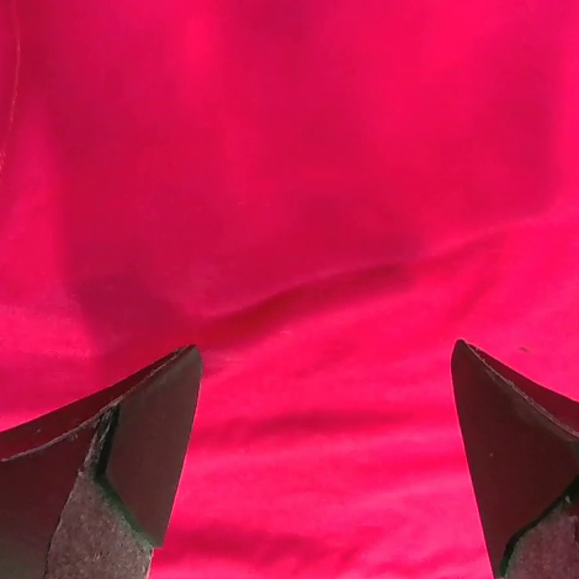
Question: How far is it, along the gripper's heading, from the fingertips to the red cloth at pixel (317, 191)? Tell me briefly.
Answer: 36 mm in the pointing direction.

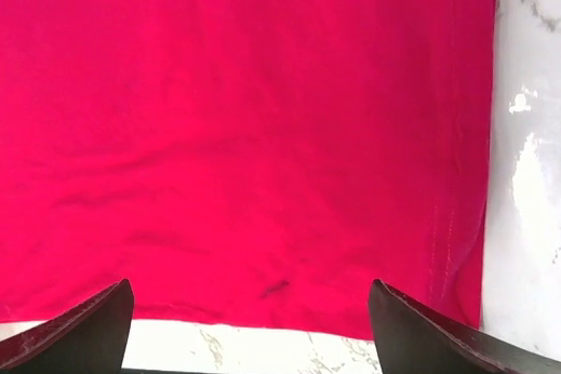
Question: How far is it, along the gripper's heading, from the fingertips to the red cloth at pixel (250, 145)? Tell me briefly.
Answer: 110 mm in the pointing direction.

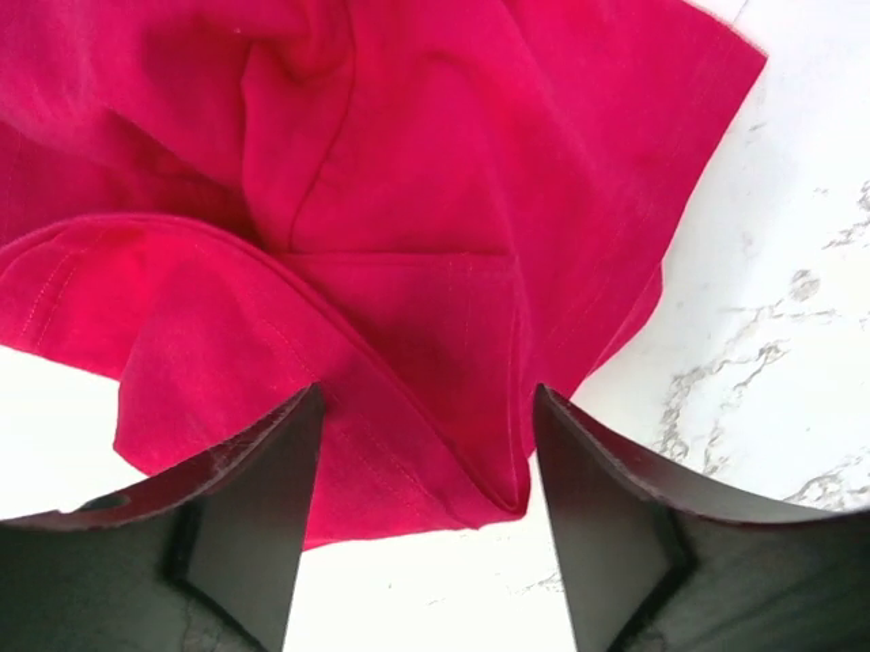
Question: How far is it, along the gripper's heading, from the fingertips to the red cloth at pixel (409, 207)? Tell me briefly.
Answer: 52 mm in the pointing direction.

